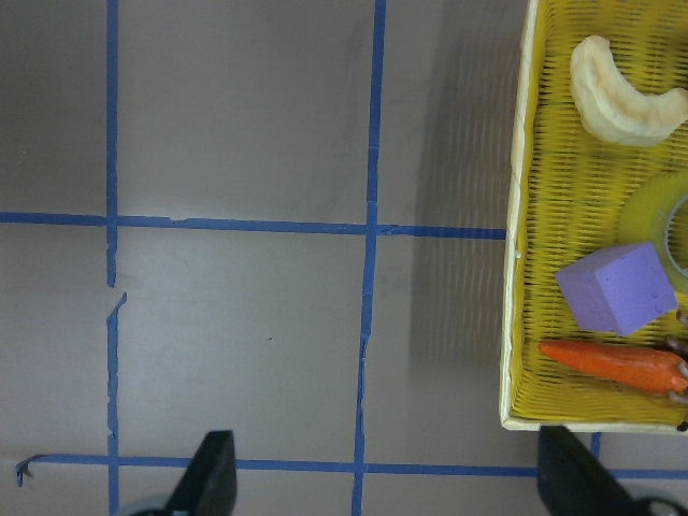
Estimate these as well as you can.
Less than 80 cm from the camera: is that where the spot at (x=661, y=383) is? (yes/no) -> Yes
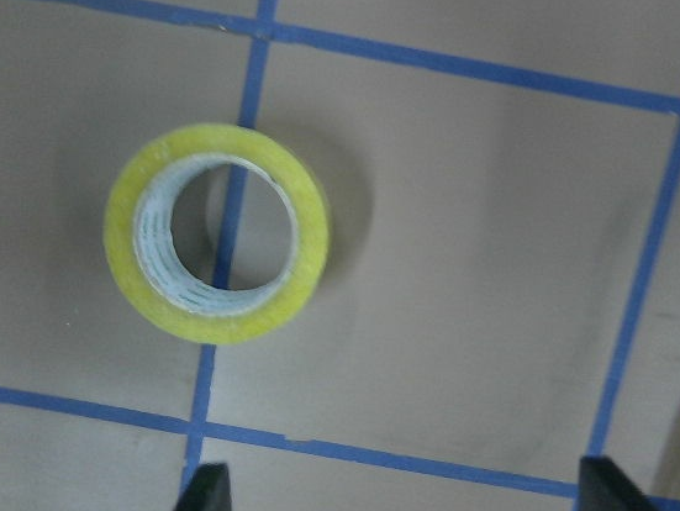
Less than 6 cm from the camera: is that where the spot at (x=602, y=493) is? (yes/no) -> No
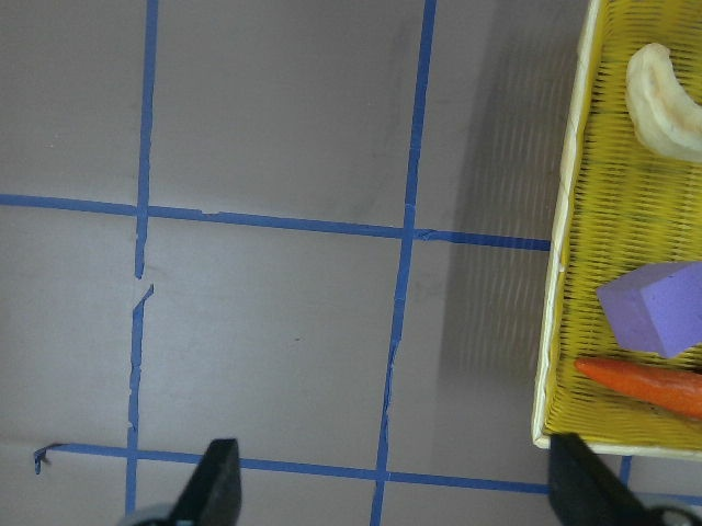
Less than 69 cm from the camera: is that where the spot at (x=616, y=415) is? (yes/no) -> Yes
